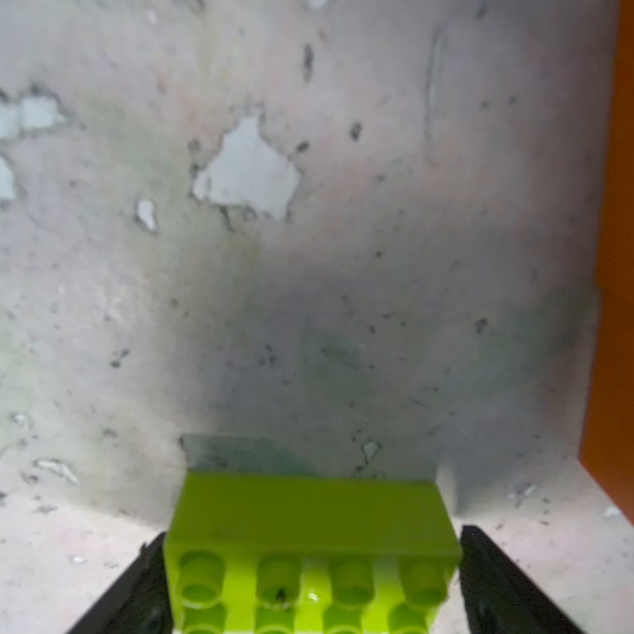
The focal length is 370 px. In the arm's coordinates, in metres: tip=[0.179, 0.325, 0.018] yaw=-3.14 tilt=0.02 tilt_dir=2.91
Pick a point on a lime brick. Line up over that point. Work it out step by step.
Lime brick: pixel (312, 566)
Where the gripper would land: (312, 543)
Gap right in the picture ≈ 0.000 m
Gap up in the picture ≈ 0.012 m, ignoring height (the point only appears below the landing spot because of the viewpoint)
Picture right, in the arm's axes = (cos(yaw), sin(yaw)) = (cos(-3.14), sin(-3.14)) = (-1.000, -0.002)
Picture up, in the arm's axes = (-sin(yaw), cos(yaw)) = (0.002, -1.000)
Move = gap right * picture right + gap up * picture up = 0.000 * (-1.000, -0.002) + 0.012 * (0.002, -1.000) = (0.000, -0.012) m
Target = tip + move = (0.179, 0.325) + (0.000, -0.012) = (0.179, 0.313) m
Length of the move = sqrt(0.000^2 + (-0.012)^2) = 0.012 m
Lined up to begin with (within 0.02 m)? 0.012 < 0.02, so yes
